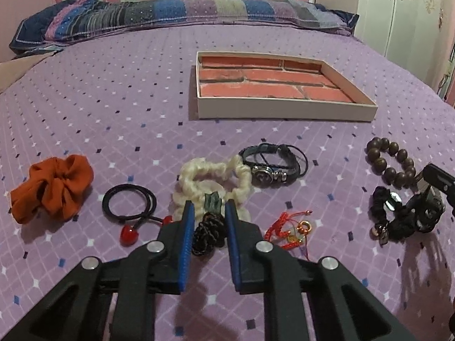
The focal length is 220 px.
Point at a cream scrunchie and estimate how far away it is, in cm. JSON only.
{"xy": [195, 190], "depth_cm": 18.4}
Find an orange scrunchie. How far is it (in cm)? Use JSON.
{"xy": [56, 184], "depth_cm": 16.1}
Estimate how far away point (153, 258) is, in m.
0.07
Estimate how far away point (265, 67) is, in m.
0.49
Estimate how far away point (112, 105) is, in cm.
35.5
